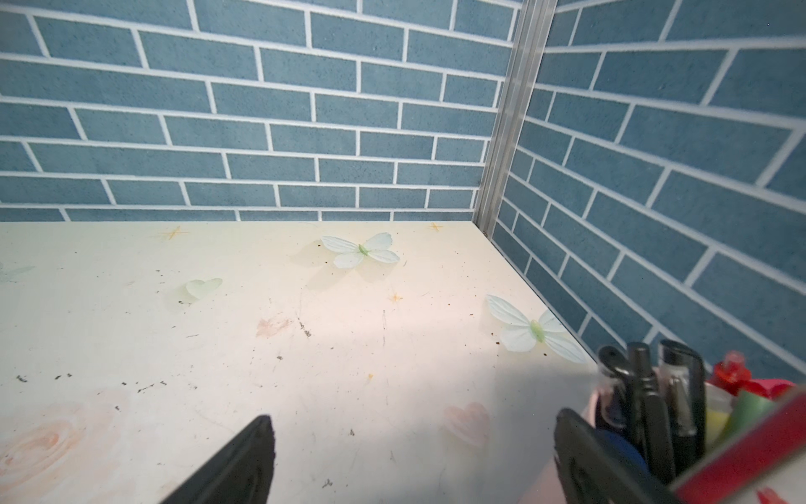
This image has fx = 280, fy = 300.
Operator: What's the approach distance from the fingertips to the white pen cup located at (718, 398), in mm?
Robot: That'd be 21 millimetres.
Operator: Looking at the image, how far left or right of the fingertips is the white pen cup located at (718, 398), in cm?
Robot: For the white pen cup located at (718, 398): 13.2 centimetres right.
